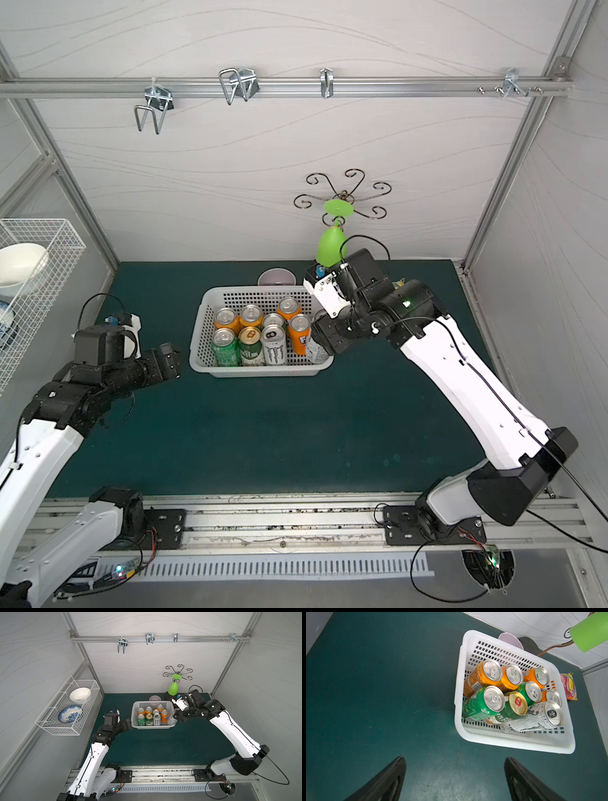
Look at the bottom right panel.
(1) depth from camera for the basket at (509,741)
Reply in plain English.
Solution: The camera is 22.5 cm from the basket at (509,741).
(2) The gripper must shift which way to line up with the basket at (509,741), left or right? Reply in plain English.
Solution: Going by the photo, right.
